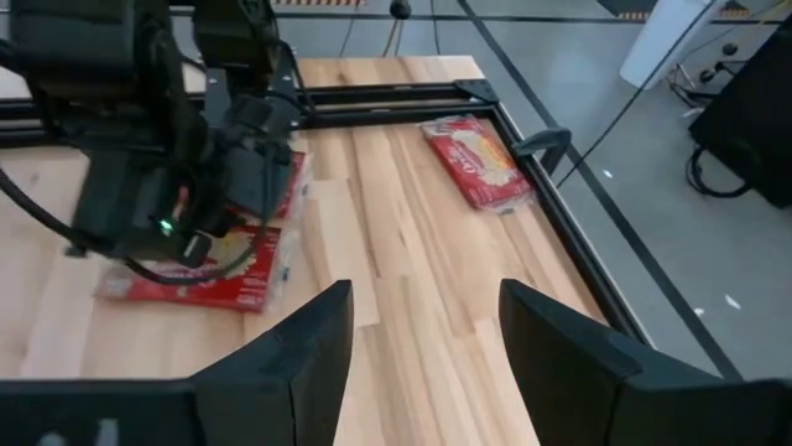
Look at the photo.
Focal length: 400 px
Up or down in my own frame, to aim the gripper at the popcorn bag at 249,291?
down

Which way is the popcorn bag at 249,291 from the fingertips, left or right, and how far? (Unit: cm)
left 16

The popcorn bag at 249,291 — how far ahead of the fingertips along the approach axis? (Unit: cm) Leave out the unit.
26

